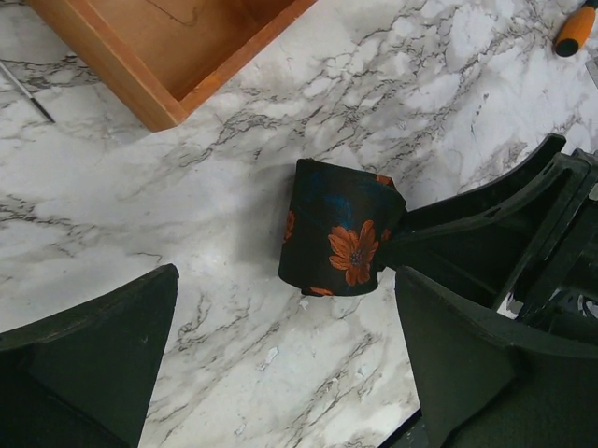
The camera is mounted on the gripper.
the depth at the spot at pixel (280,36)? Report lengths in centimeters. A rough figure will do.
22 cm
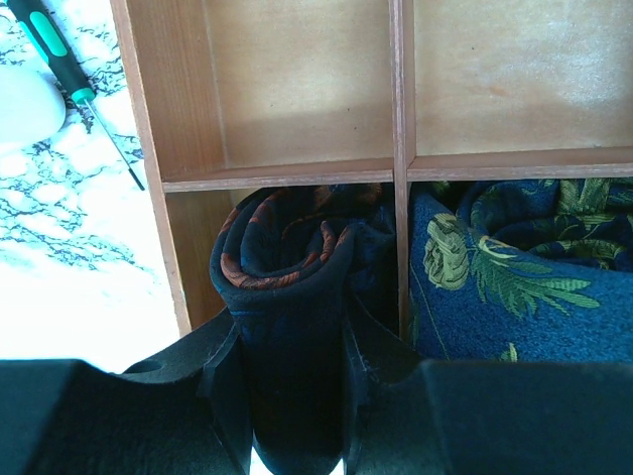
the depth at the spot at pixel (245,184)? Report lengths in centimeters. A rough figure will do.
13 cm
